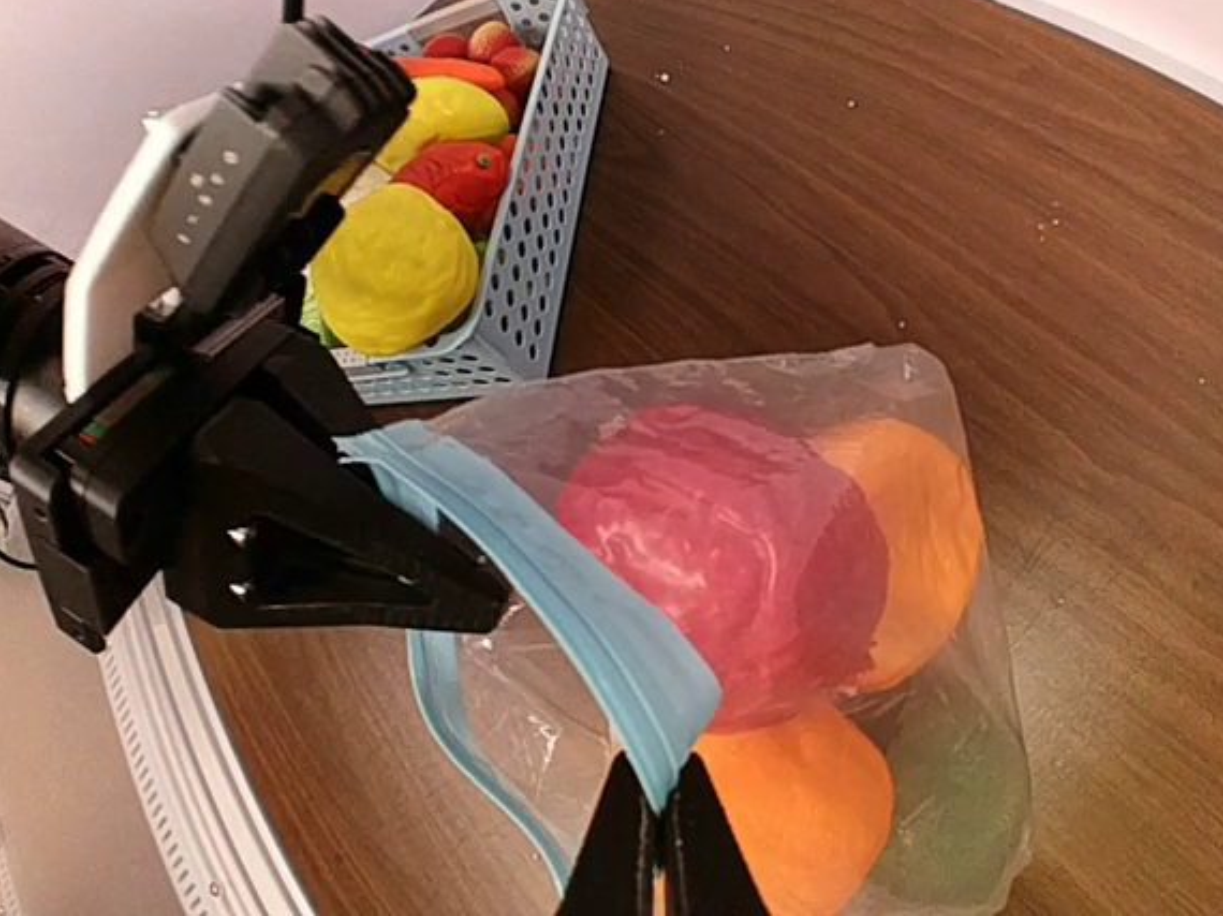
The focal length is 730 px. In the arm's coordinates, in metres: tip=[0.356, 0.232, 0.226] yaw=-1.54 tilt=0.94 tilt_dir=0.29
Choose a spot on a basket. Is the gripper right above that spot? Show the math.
Basket: at (501, 346)
Going straight down, the gripper lands at: (845, 749)
Offset right in the image ≈ -0.138 m
Offset up in the image ≈ 0.190 m
Image right, in the arm's axes = (cos(yaw), sin(yaw)) = (cos(-1.54), sin(-1.54)) = (0.031, -1.000)
Image up, in the arm's axes = (-sin(yaw), cos(yaw)) = (1.000, 0.031)
Move = offset right × image right + offset up × image up = -0.138 × (0.031, -1.000) + 0.190 × (1.000, 0.031) = (0.186, 0.144) m
New position = tip + move = (0.356, 0.232) + (0.186, 0.144) = (0.542, 0.376) m
Length of the move = √(0.186² + 0.144²) = 0.235 m
Lined up (within 0.02 m)? 0.235 ≥ 0.02, so no
